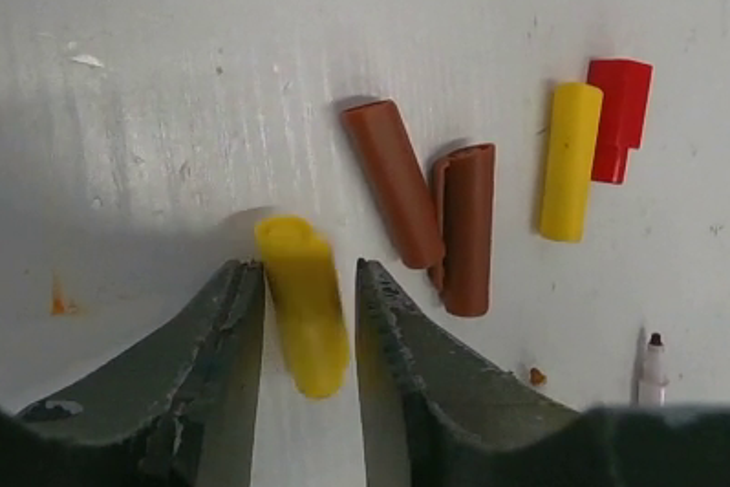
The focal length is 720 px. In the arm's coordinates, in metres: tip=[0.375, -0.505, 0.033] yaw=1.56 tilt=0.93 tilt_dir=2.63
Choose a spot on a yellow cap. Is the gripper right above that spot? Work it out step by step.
Yellow cap: at (306, 301)
Spot straight below the gripper: (306, 275)
Gap right in the picture: about -0.001 m
Gap up in the picture: about -0.005 m
Picture right, in the arm's axes = (cos(yaw), sin(yaw)) = (cos(1.56), sin(1.56)) = (0.011, 1.000)
Picture up, in the arm's axes = (-sin(yaw), cos(yaw)) = (-1.000, 0.011)
Move = gap right * picture right + gap up * picture up = -0.001 * (0.011, 1.000) + (-0.005) * (-1.000, 0.011) = (0.005, -0.001) m
Goal = tip + move = (0.375, -0.505) + (0.005, -0.001) = (0.380, -0.506) m
Length of the move = sqrt(0.005^2 + (-0.001)^2) = 0.005 m
Lined up (within 0.02 m)? 0.005 < 0.02, so yes
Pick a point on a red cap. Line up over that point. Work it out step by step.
Red cap: at (621, 114)
Spot straight below the gripper: (306, 275)
Gap right in the picture: about 0.094 m
Gap up in the picture: about 0.034 m
Picture right, in the arm's axes = (cos(yaw), sin(yaw)) = (cos(1.56), sin(1.56)) = (0.011, 1.000)
Picture up, in the arm's axes = (-sin(yaw), cos(yaw)) = (-1.000, 0.011)
Move = gap right * picture right + gap up * picture up = 0.094 * (0.011, 1.000) + 0.034 * (-1.000, 0.011) = (-0.033, 0.094) m
Goal = tip + move = (0.375, -0.505) + (-0.033, 0.094) = (0.342, -0.411) m
Length of the move = sqrt((-0.033)^2 + 0.094^2) = 0.100 m
Lined up before moving (within 0.02 m)? 0.100 >= 0.02, so no
